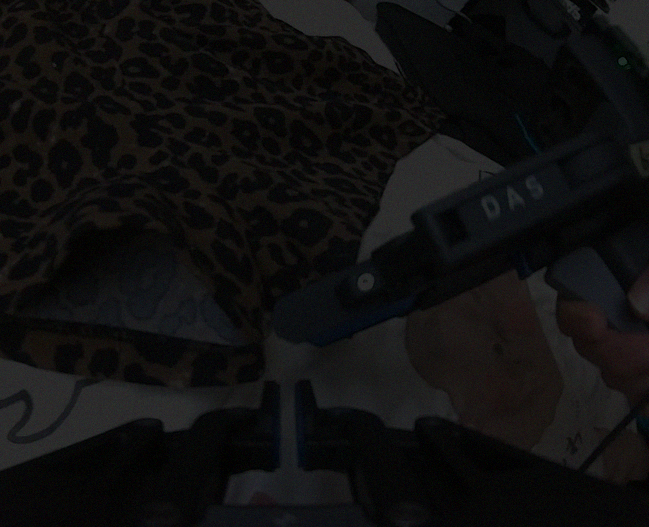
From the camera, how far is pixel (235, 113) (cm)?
25.8cm
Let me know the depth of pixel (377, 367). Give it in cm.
24.2cm
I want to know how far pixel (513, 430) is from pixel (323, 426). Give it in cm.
23.5cm
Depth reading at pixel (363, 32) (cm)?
47.6cm
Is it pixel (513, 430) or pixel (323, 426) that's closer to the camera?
pixel (323, 426)
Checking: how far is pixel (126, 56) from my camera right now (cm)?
23.1cm
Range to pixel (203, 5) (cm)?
29.1cm
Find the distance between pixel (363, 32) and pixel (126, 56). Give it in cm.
34.3cm
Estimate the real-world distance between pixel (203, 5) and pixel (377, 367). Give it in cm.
31.0cm
